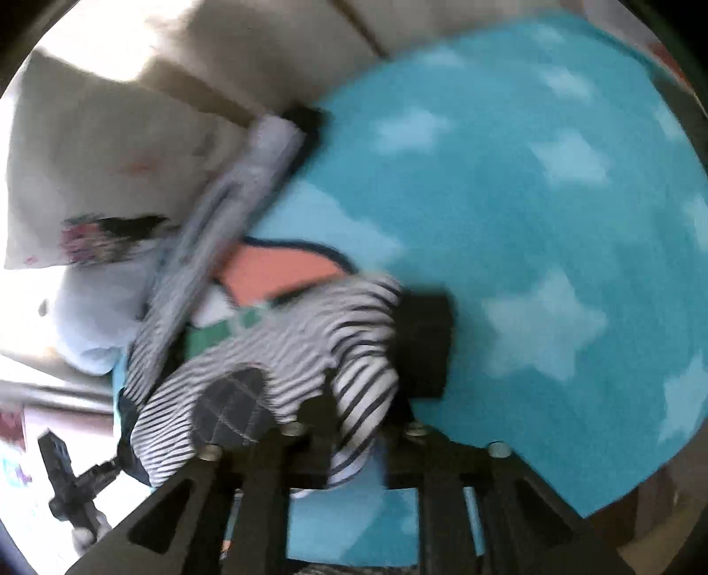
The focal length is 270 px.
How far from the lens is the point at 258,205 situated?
0.213 m

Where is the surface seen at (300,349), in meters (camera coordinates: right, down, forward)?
(-0.026, 0.024, 0.137)

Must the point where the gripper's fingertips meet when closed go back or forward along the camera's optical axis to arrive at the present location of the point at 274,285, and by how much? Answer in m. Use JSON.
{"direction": "forward", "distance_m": 0.050}

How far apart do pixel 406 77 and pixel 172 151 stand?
0.232m

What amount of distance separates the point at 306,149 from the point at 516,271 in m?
0.188

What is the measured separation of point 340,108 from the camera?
0.636 feet

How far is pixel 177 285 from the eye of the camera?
0.800 ft

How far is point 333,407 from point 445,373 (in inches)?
1.94

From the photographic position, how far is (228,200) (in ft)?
0.754

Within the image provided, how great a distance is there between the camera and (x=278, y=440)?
0.231ft

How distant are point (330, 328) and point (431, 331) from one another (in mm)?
45

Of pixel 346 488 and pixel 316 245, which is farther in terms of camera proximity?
pixel 316 245

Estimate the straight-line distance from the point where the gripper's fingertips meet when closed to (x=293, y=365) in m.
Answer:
0.033

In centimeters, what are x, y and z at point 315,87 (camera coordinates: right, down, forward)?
(-4.1, -24.4, 23.4)

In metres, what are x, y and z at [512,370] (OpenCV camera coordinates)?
(0.068, 0.028, 0.097)

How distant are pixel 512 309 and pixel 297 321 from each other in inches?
4.23

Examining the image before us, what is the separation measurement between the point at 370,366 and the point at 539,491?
73mm

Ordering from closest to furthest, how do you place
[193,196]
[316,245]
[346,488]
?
[346,488] < [316,245] < [193,196]

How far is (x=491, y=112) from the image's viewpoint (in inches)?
4.96

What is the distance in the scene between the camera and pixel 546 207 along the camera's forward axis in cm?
10.1

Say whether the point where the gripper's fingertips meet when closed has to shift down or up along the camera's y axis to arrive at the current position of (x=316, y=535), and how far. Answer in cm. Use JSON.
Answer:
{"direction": "down", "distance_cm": 10.4}

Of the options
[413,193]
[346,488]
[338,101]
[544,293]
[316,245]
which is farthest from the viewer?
[338,101]

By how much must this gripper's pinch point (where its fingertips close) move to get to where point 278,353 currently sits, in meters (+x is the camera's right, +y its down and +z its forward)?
(-0.043, -0.008, 0.018)

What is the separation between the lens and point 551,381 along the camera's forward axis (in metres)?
0.087

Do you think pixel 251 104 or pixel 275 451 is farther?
pixel 251 104

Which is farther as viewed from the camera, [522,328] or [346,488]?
[346,488]

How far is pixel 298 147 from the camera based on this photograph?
0.208m
